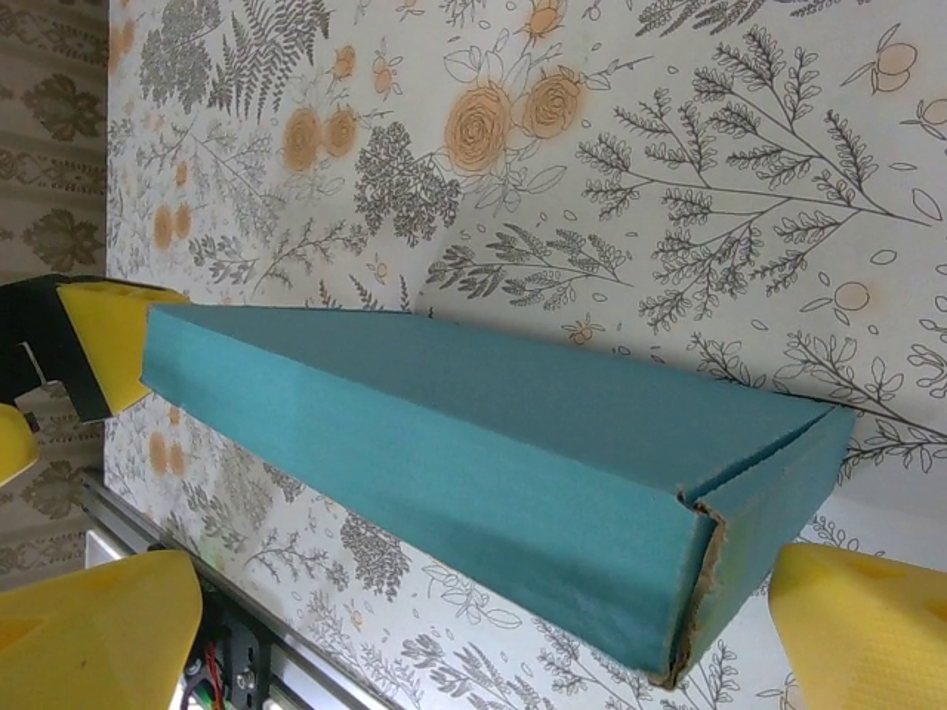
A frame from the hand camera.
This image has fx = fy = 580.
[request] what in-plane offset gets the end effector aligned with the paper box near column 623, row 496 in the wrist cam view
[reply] Slide 0.020 m to the right and 0.017 m up.
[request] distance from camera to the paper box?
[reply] It's roughly 0.085 m from the lens.
